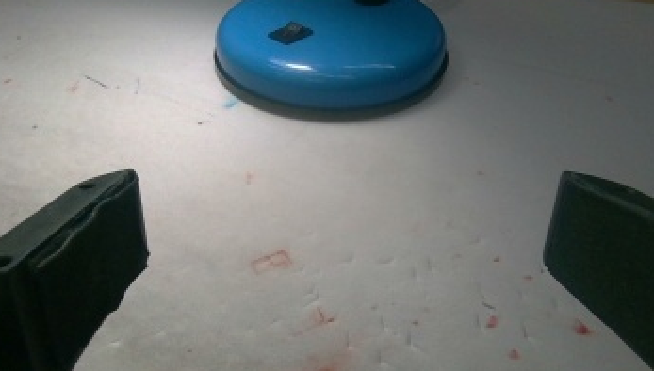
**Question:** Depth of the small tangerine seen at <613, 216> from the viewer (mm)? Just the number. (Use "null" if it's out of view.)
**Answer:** null

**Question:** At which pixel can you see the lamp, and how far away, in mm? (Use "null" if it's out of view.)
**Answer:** <332, 46>, 216 mm

